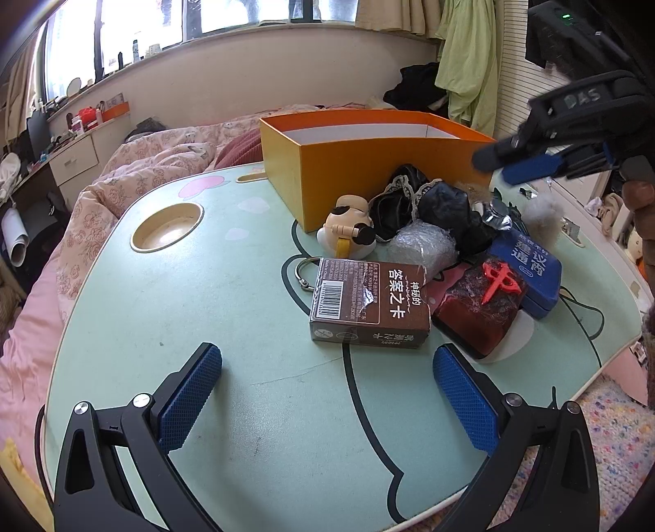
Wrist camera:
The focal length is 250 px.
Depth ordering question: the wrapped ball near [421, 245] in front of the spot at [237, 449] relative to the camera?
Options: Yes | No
No
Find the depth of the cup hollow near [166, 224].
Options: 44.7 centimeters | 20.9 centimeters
20.9 centimeters
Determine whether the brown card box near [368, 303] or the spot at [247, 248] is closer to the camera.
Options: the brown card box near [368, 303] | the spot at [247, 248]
the brown card box near [368, 303]
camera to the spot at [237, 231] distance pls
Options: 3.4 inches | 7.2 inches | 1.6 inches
7.2 inches
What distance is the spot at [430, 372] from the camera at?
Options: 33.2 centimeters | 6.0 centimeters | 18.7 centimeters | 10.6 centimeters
10.6 centimeters
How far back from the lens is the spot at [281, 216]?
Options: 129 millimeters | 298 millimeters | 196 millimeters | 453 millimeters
196 millimeters
